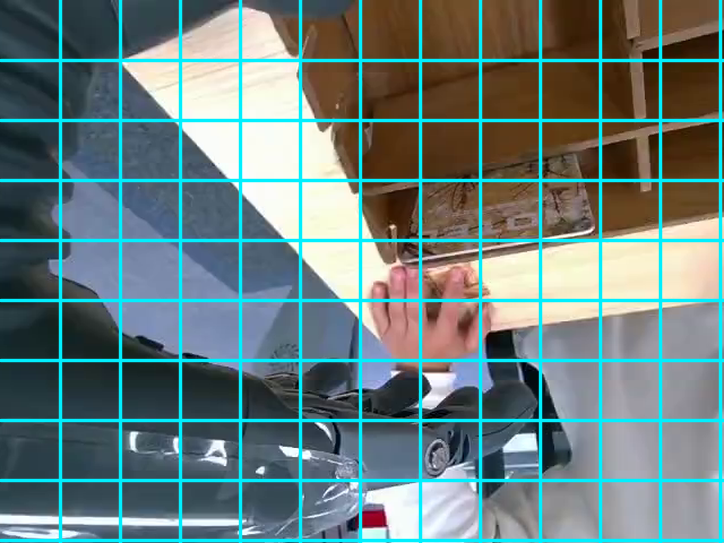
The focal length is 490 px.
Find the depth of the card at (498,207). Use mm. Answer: 150
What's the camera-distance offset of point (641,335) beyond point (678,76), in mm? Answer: 500
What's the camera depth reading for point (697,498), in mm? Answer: 533
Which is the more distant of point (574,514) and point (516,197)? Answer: point (574,514)
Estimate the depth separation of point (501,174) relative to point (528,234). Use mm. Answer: 36
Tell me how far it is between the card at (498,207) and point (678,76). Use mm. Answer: 81
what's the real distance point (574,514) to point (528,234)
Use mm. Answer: 577
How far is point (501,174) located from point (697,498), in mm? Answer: 582
